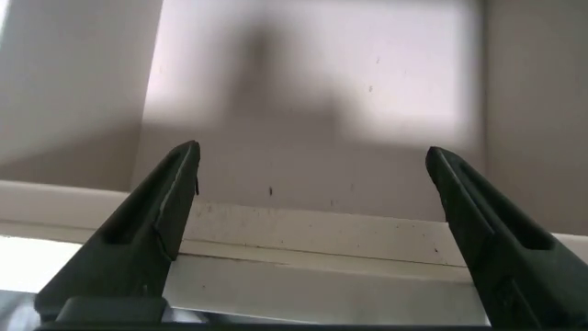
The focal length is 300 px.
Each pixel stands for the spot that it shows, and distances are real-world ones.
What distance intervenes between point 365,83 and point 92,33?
0.234 m

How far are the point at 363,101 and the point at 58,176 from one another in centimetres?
25.4

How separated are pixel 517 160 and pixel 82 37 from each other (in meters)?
0.342

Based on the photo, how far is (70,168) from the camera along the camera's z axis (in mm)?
197

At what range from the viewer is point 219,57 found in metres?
0.305

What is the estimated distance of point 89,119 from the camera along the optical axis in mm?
213

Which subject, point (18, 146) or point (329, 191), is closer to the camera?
point (18, 146)

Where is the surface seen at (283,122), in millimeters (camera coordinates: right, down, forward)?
(-10, -42, 296)

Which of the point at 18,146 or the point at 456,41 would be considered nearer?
the point at 18,146

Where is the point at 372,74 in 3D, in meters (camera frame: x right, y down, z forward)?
(0.080, -0.092, 0.304)

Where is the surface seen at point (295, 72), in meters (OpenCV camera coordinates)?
(0.002, -0.095, 0.305)

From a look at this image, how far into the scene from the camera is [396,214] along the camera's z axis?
0.283 m

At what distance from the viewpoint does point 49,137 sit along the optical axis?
0.181 metres

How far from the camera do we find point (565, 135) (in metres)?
0.206

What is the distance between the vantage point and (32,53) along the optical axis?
0.173m

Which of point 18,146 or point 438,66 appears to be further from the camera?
point 438,66

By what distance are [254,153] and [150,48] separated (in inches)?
5.72

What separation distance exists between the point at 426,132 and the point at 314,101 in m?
0.114

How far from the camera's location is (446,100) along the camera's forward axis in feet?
0.982

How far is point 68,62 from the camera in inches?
7.73

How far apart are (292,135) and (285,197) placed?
0.197ft
